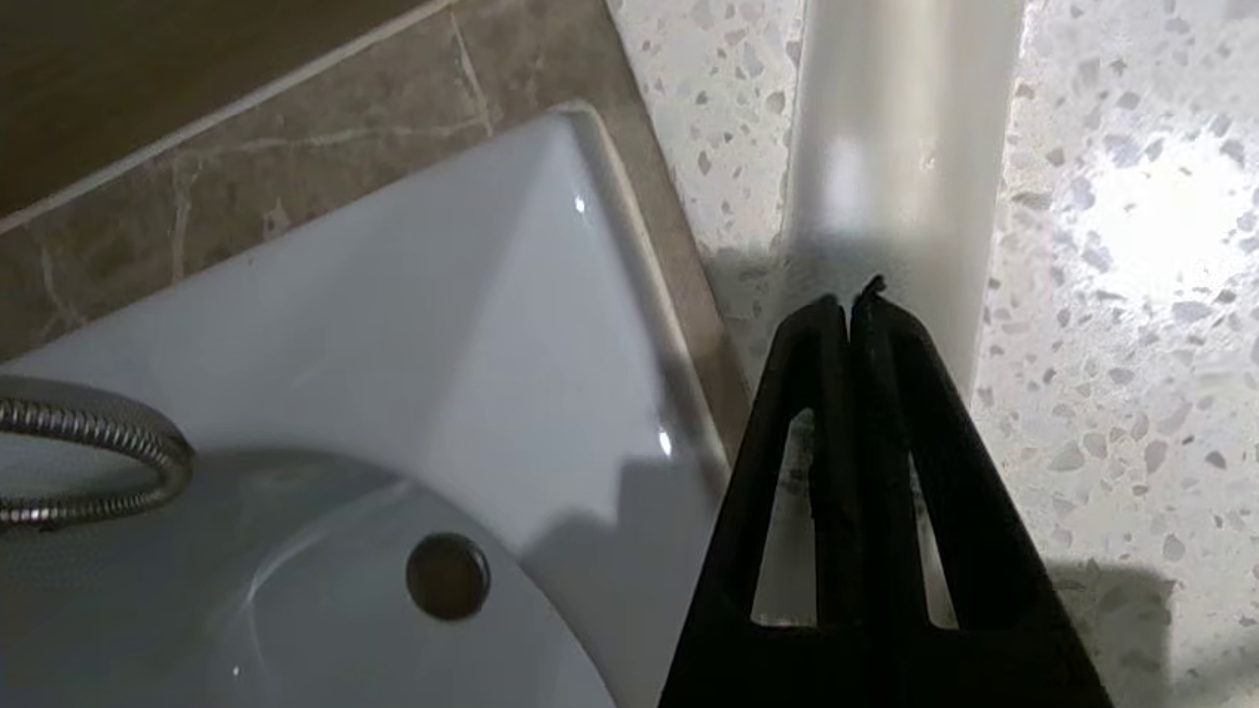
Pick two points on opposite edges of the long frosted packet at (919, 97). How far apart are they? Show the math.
True size ≈ 3.2 cm
Opposite edges: (800, 80), (1008, 111)
Size in pixels = sqrt((1008 - 800)^2 + (111 - 80)^2) = 210 px
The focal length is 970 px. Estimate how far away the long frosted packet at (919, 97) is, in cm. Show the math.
Distance = focal length * true size / size in pixels = 970 * 3.2 / 210 = 14.8 cm
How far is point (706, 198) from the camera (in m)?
0.165
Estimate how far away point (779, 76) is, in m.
0.161
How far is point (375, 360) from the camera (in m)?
0.468
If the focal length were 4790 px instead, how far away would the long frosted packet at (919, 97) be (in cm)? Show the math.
Distance = focal length * true size / size in pixels = 4790 * 3.2 / 210 = 73.0 cm
